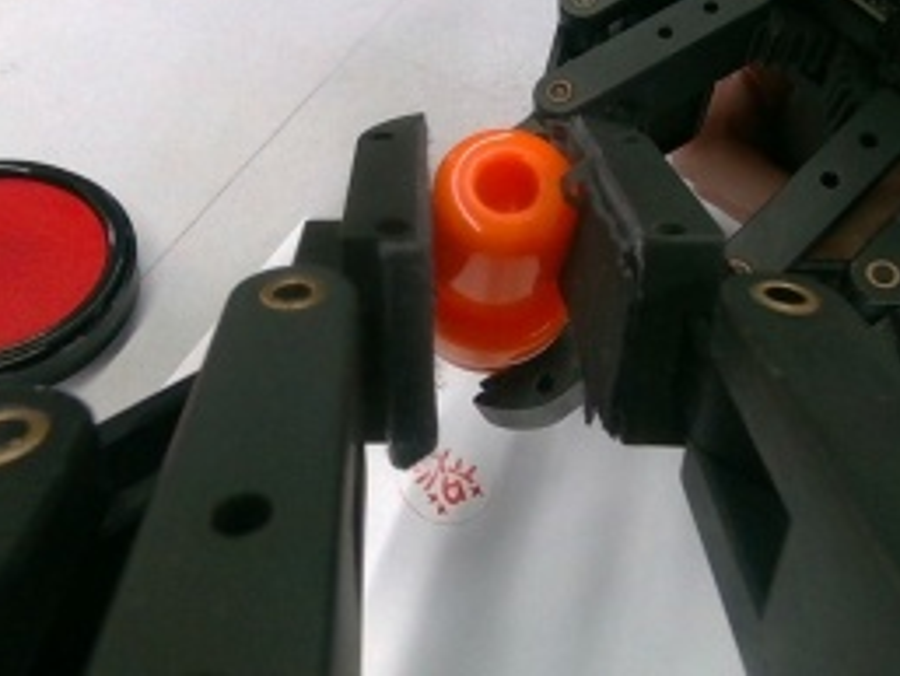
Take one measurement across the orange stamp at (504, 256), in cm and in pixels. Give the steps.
True size: about 3.3 cm
Edge pixels: (504, 131), (504, 369)
Size in pixels = 369 - 131 = 238 px
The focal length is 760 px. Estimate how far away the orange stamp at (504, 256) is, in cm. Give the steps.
Distance from the camera = focal length * true size / size in pixels = 760 * 3.3 / 238 = 10.5 cm
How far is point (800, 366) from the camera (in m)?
0.064
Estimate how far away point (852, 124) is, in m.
0.130
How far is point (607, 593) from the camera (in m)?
0.172
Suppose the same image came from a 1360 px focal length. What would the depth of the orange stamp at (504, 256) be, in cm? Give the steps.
Distance from the camera = focal length * true size / size in pixels = 1360 * 3.3 / 238 = 18.9 cm
